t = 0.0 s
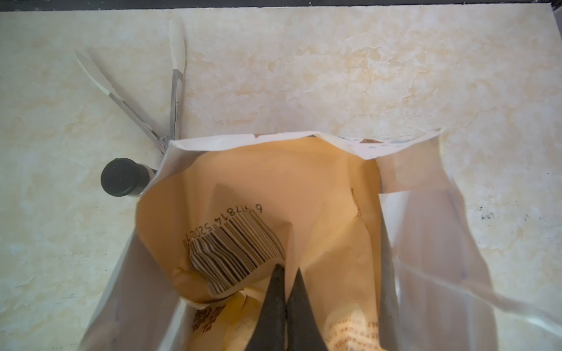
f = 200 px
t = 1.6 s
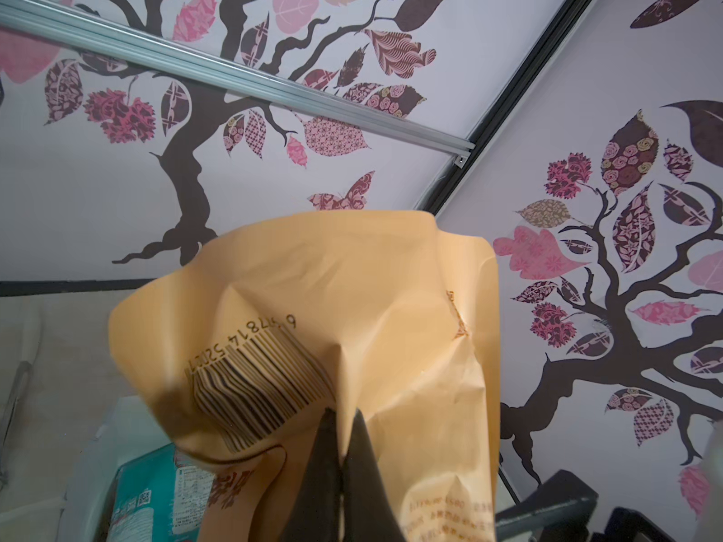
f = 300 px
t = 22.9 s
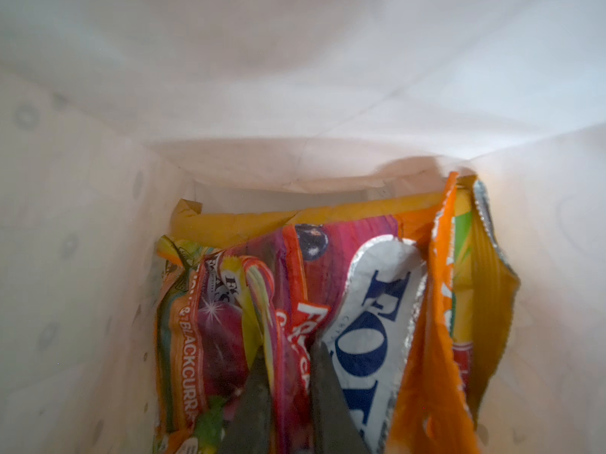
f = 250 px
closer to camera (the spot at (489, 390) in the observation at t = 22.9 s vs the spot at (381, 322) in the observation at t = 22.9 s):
the spot at (381, 322) in the observation at t = 22.9 s
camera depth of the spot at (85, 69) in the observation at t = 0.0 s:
311 millimetres
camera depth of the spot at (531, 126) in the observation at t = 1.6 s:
694 millimetres
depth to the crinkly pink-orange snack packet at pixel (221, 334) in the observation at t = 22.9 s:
94 millimetres
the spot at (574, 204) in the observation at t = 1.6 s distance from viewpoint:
635 millimetres
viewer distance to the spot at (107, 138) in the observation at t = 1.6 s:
421 millimetres
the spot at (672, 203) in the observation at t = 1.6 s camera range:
531 millimetres
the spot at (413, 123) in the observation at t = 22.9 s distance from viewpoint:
72 millimetres
